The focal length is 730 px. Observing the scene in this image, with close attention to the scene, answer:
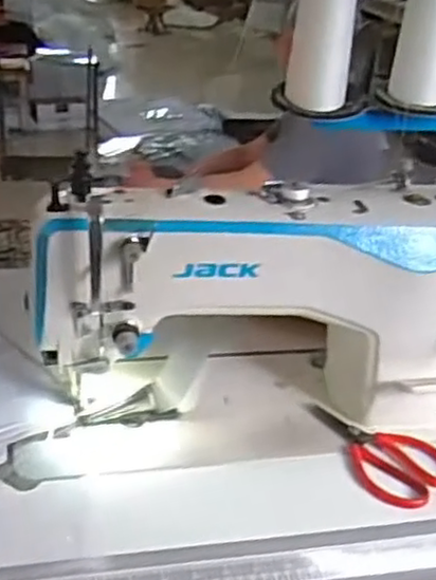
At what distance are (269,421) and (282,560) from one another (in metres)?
0.17

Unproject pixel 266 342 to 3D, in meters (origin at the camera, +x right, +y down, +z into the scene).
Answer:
(0.054, 0.059, 0.817)

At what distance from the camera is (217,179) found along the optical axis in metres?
1.96

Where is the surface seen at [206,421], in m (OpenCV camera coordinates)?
(-0.011, 0.132, 0.735)

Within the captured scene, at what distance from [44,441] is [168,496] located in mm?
123

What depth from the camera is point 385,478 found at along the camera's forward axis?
67.1cm

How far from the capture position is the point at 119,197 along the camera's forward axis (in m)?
0.63

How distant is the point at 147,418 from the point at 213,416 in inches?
2.61

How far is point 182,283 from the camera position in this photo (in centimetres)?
62.5

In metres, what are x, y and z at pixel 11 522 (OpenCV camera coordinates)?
(-0.167, 0.188, 0.590)

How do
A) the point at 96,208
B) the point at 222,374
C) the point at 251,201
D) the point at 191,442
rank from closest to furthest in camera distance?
the point at 96,208 → the point at 251,201 → the point at 191,442 → the point at 222,374

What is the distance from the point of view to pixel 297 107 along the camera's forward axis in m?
0.91

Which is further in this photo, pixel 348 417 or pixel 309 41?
pixel 309 41

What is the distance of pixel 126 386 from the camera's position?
0.75 m

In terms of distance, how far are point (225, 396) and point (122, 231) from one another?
0.824ft

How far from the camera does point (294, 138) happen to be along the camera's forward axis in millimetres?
2016

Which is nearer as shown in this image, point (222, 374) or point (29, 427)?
point (29, 427)

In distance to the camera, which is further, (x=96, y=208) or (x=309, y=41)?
(x=309, y=41)

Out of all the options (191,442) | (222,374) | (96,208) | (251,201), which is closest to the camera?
(96,208)

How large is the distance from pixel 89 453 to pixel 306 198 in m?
0.30

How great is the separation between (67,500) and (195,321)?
25.6cm

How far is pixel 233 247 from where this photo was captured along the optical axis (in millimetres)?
619

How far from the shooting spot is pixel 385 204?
2.193ft
